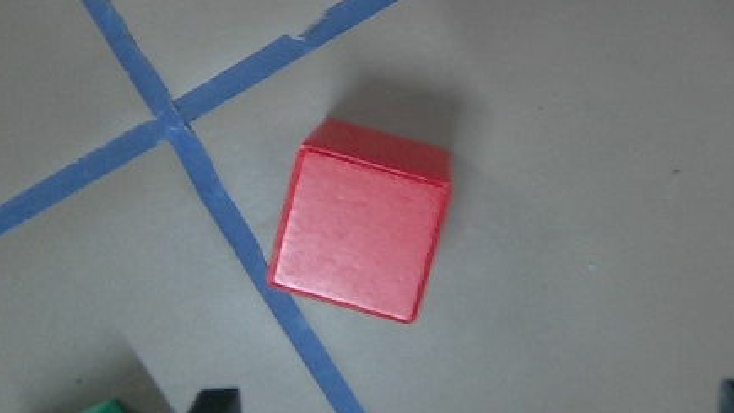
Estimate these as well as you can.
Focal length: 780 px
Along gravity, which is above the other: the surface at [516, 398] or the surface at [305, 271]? Of the surface at [516, 398] and the surface at [305, 271], the surface at [305, 271] is higher.
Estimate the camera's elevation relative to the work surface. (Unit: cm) The camera is 28.3 cm above the work surface.
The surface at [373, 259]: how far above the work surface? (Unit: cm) The surface at [373, 259] is 4.7 cm above the work surface.
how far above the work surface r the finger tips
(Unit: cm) The tool tip's height over the work surface is 13.3 cm.
